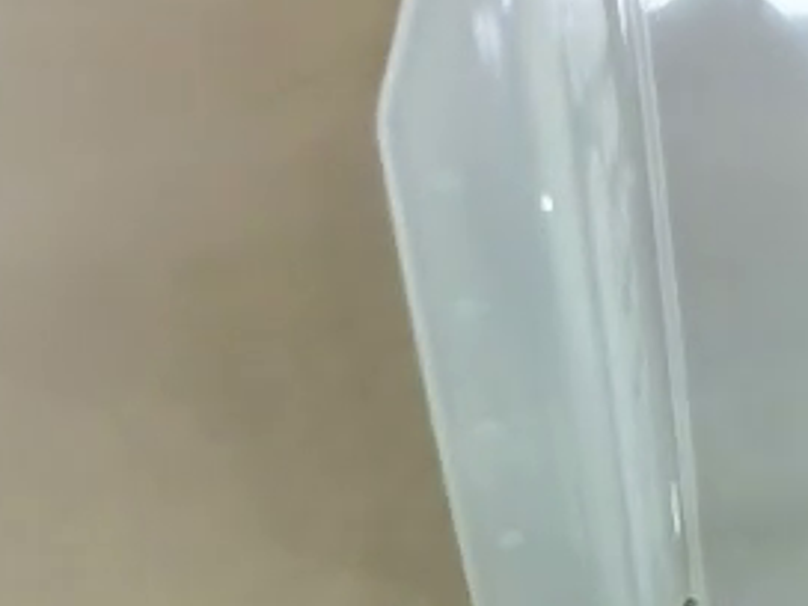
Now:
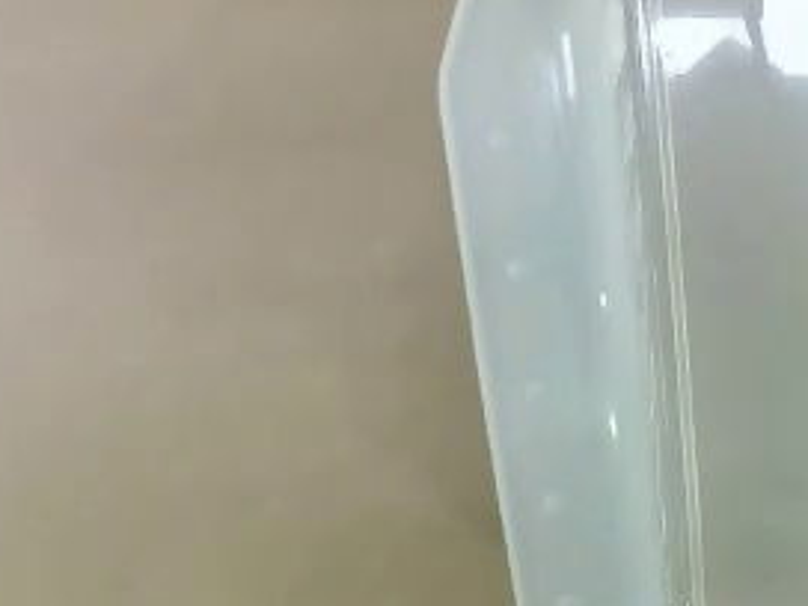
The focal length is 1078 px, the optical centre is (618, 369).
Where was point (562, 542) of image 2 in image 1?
moved
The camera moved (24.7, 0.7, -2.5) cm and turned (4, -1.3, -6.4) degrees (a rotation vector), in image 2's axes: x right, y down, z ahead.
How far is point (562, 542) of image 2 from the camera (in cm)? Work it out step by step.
In image 1: it moved, so can't triangulate
Depth by eye ≈ 8.6 cm
